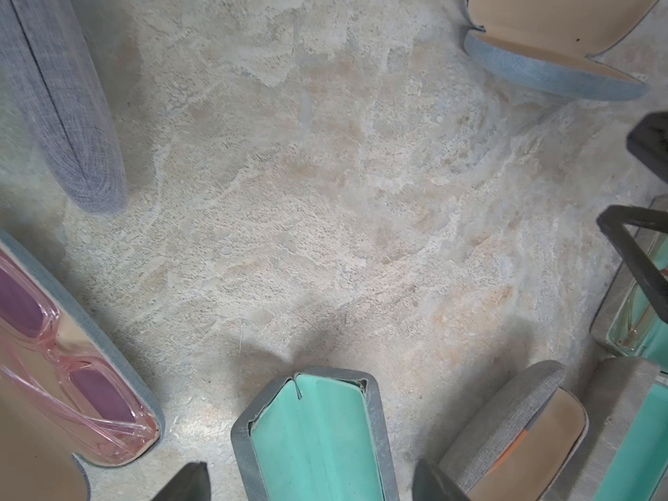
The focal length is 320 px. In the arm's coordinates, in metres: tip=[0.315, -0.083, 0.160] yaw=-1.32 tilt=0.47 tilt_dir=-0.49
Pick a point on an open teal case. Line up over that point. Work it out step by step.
Open teal case: pixel (324, 492)
Where the gripper would land: (250, 339)
Error right in the image ≈ 0.055 m
Error up in the image ≈ -0.124 m
Image right, in the arm's axes = (cos(yaw), sin(yaw)) = (cos(-1.32), sin(-1.32)) = (0.248, -0.969)
Image up, in the arm's axes = (-sin(yaw), cos(yaw)) = (0.969, 0.248)
Move = error right * image right + error up * image up = 0.055 * (0.248, -0.969) + (-0.124) * (0.969, 0.248) = (-0.107, -0.084) m
New position = tip + move = (0.315, -0.083) + (-0.107, -0.084) = (0.208, -0.167) m
Length of the move = sqrt((-0.107)^2 + (-0.084)^2) = 0.136 m
Lined up to begin with (within 0.02 m)? 0.136 >= 0.02, so no
